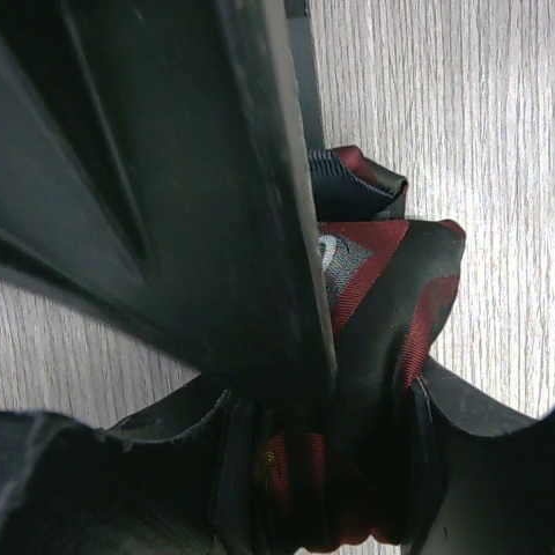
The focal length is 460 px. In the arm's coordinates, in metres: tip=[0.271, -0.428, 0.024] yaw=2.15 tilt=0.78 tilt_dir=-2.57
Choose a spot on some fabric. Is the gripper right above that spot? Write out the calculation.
Fabric: at (331, 473)
Where the gripper would land: (330, 335)
Offset right in the picture: about 0.000 m
Offset up in the picture: about -0.016 m
Picture right, in the arm's axes = (cos(yaw), sin(yaw)) = (cos(2.15), sin(2.15)) = (-0.547, 0.837)
Picture up, in the arm's axes = (-sin(yaw), cos(yaw)) = (-0.837, -0.547)
Move = offset right * picture right + offset up * picture up = 0.000 * (-0.547, 0.837) + (-0.016) * (-0.837, -0.547) = (0.013, 0.009) m
Goal = tip + move = (0.271, -0.428) + (0.013, 0.009) = (0.284, -0.419) m
Distance to move = sqrt(0.013^2 + 0.009^2) = 0.016 m
Lined up (within 0.02 m)? 0.016 < 0.02, so yes
